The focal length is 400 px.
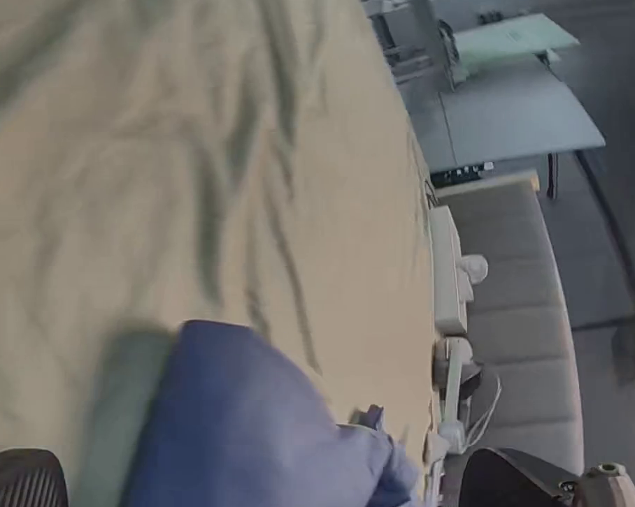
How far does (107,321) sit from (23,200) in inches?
1.69

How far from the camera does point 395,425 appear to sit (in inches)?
18.05

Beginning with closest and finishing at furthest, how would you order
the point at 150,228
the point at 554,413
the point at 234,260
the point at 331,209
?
1. the point at 150,228
2. the point at 234,260
3. the point at 331,209
4. the point at 554,413

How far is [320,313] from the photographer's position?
0.261m

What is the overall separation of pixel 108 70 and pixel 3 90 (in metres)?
0.043

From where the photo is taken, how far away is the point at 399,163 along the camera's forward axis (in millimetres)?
679

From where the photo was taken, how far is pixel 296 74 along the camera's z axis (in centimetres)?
27.7

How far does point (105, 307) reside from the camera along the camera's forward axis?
0.104m

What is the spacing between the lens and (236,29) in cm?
20.0

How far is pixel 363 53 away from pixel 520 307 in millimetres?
814

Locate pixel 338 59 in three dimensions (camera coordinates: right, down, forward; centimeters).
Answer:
(2.6, -21.2, 40.3)

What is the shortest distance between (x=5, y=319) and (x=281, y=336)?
5.76 inches

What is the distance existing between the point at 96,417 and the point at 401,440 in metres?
0.468

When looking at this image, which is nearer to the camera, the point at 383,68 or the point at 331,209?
the point at 331,209

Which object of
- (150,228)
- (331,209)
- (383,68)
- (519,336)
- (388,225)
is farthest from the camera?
(519,336)

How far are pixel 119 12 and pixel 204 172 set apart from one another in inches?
2.95

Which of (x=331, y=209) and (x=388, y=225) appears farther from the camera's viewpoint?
(x=388, y=225)

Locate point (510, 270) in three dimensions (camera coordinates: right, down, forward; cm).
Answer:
(57.6, 4.7, 110.0)

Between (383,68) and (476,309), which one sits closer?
(383,68)

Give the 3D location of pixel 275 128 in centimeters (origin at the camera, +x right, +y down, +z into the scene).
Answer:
(-2.4, -7.6, 23.0)

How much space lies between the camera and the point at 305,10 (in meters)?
0.328

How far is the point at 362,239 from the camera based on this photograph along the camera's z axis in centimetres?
38.5

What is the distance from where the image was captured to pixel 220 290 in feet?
0.527
